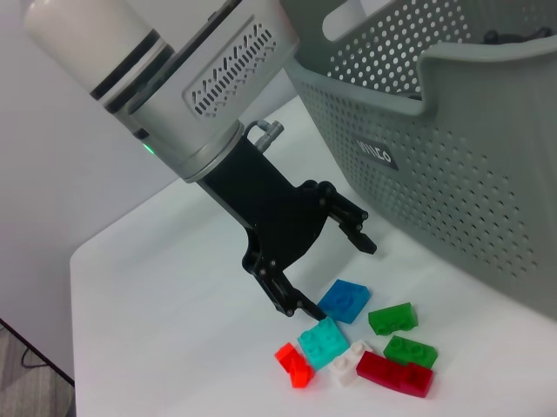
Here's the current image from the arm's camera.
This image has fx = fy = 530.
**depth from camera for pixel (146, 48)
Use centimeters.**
Approximately 30 cm.

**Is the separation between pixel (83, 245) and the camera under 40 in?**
Yes

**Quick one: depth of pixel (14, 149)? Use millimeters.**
It's 713 mm away.

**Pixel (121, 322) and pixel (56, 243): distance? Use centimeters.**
roughly 27 cm

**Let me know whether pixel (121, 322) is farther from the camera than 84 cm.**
No

